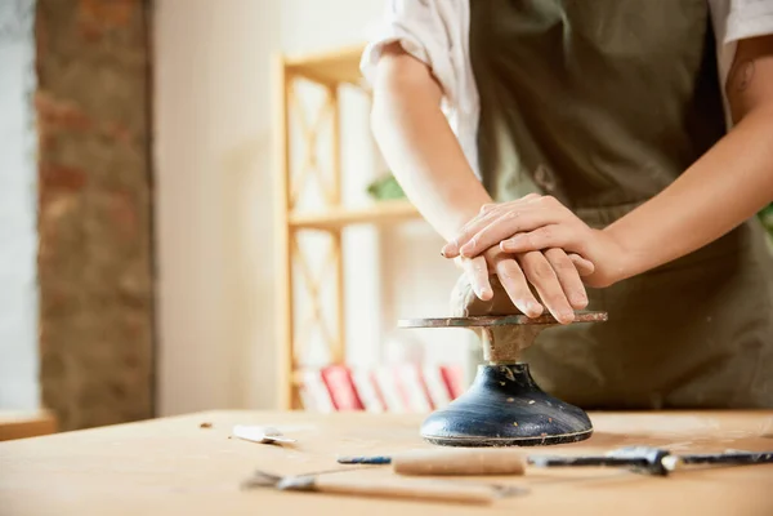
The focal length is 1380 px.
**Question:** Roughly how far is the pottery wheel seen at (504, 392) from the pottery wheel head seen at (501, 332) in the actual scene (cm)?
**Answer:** 6.5 cm.

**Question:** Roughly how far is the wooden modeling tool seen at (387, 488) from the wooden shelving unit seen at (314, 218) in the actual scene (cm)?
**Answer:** 196.4 cm.

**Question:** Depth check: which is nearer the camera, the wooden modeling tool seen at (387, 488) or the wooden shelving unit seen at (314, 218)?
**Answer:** The wooden modeling tool.

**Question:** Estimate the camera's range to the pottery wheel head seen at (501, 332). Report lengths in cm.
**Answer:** 135.4 cm.

